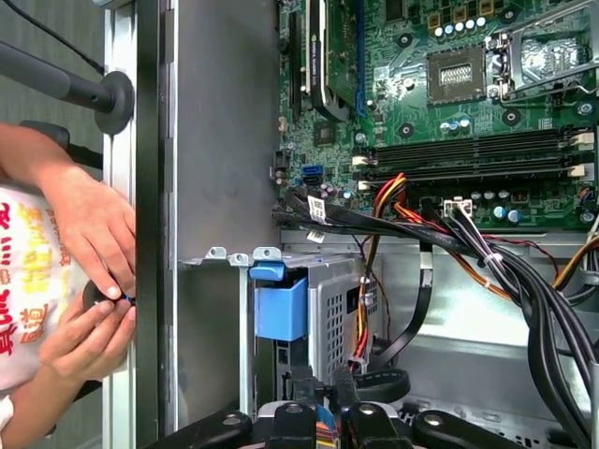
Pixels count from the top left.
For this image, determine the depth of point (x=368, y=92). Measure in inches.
12.4
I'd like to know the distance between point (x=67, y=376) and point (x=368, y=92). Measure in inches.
17.3
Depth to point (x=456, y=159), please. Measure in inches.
11.0
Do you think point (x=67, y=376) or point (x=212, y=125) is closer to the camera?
point (x=212, y=125)
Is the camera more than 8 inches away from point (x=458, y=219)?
Yes
